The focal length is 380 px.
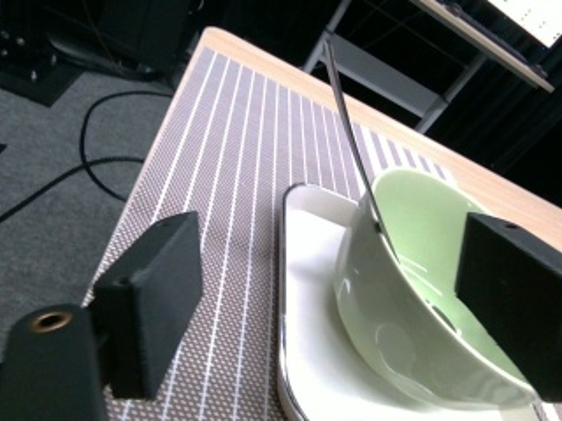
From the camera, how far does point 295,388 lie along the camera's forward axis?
0.160 metres

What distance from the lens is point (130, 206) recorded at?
18.8 centimetres

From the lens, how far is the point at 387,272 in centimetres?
14.0

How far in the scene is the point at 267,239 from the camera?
8.54 inches

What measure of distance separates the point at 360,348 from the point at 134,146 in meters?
1.195

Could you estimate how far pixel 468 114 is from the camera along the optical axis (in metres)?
2.390

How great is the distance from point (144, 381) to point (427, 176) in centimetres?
18.2

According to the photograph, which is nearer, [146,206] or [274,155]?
[146,206]

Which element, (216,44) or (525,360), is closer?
(525,360)

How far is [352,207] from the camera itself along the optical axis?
0.250 metres

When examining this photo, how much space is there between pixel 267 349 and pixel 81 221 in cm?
91.6

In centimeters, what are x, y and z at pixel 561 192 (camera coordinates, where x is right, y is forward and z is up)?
(117.8, 154.2, 7.8)

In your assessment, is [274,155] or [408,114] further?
[408,114]

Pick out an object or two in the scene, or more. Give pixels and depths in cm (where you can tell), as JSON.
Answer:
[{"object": "plate", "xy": [311, 342], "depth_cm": 17.9}, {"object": "spoon handle", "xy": [348, 132]}, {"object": "grey carpet", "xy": [4, 185], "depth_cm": 92.1}, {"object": "bowl", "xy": [425, 290]}]

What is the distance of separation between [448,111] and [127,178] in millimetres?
2048

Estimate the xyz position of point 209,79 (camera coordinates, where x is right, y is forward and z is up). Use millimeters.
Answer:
(-58, 315, 107)

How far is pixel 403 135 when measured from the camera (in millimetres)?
452

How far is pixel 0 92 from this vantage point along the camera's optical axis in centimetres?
111.3
